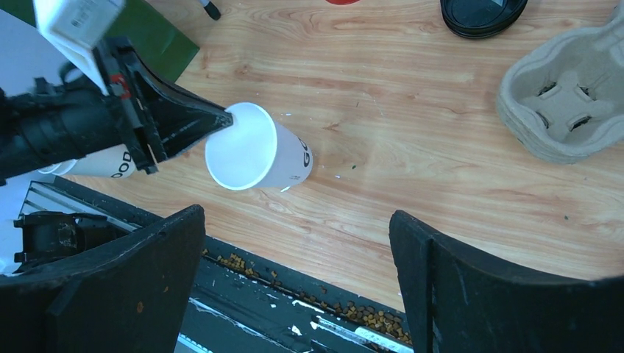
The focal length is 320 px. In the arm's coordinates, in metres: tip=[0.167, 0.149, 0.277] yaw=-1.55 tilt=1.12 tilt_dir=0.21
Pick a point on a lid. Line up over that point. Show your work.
Lid: pixel (477, 18)
Where the gripper would land: (385, 229)
Error right in the image ≈ 0.127 m
Error up in the image ≈ 0.242 m
Image right, in the arm's axes = (cos(yaw), sin(yaw)) = (cos(-1.55), sin(-1.55)) = (0.021, -1.000)
Image up, in the arm's axes = (-sin(yaw), cos(yaw)) = (1.000, 0.021)
Move = error right × image right + error up × image up = 0.127 × (0.021, -1.000) + 0.242 × (1.000, 0.021) = (0.245, -0.122) m
Goal = tip + move = (0.167, 0.149) + (0.245, -0.122) = (0.412, 0.027) m
Distance to move = √(0.245² + (-0.122)²) = 0.274 m
Lined up already (within 0.02 m)? 0.274 ≥ 0.02, so no
